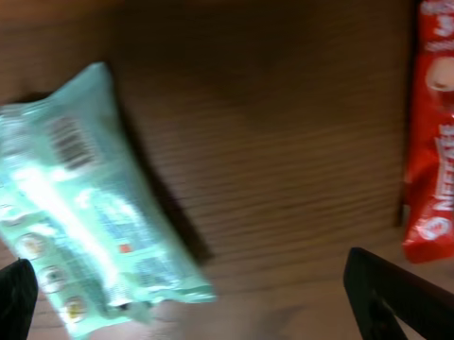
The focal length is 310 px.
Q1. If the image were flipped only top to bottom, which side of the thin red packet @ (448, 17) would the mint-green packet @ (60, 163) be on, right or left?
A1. Left.

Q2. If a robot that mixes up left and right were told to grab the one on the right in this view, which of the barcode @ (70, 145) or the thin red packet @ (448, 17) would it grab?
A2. The barcode.

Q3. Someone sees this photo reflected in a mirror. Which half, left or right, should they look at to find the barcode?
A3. Right.

